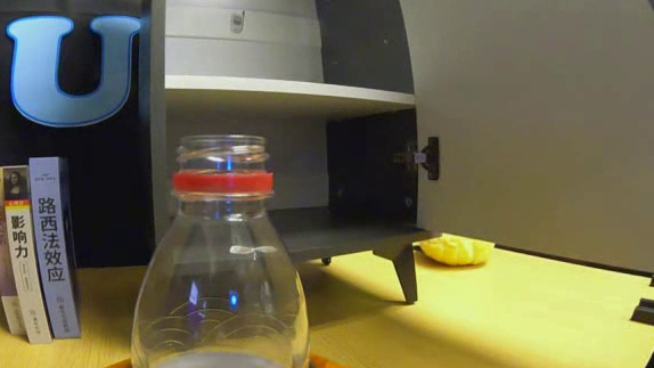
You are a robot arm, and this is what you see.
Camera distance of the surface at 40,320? approximately 30.5 cm
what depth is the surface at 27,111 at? approximately 53.1 cm
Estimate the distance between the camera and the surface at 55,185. approximately 31.3 cm
